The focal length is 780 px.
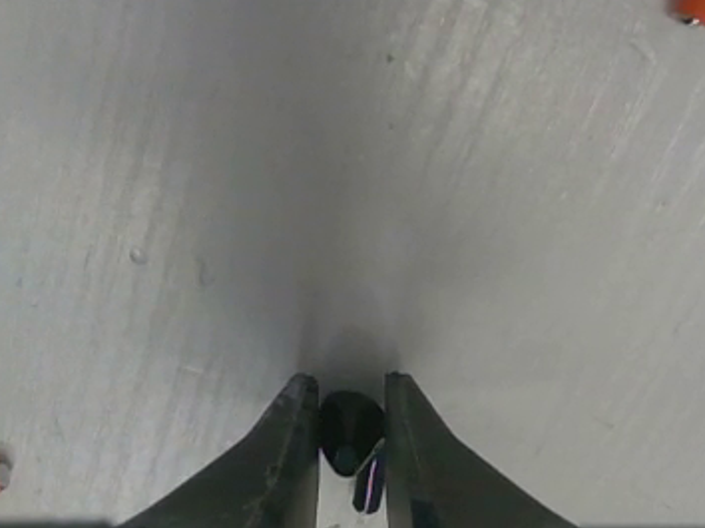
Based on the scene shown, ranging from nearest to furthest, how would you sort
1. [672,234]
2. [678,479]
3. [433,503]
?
[433,503]
[672,234]
[678,479]

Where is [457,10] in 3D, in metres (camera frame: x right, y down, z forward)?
(0.016, -0.039, 0.121)

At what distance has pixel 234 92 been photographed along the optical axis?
12.3 cm

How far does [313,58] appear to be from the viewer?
122mm

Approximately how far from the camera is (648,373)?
6.18 inches

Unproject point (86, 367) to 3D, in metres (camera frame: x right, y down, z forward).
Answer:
(-0.050, 0.019, 0.145)

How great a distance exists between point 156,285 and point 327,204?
34mm

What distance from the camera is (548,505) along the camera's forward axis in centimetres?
17.2

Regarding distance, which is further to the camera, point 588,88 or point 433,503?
point 588,88

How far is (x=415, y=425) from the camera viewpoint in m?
0.11

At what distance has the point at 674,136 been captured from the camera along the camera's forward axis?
0.437 feet

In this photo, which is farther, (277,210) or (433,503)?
(277,210)

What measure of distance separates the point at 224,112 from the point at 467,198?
4.4cm

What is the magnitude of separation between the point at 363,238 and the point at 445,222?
0.58 inches

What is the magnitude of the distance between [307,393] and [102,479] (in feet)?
0.19

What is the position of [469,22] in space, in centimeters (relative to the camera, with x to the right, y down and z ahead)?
(1.8, -3.7, 12.2)

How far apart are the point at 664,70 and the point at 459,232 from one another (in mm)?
43

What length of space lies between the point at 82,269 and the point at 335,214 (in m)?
0.04

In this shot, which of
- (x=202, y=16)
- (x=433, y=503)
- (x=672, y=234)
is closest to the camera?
(x=433, y=503)

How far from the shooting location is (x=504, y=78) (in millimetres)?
126

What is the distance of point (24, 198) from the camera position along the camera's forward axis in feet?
0.42

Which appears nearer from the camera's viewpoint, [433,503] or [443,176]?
[433,503]

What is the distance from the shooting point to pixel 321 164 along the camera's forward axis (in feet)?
0.43
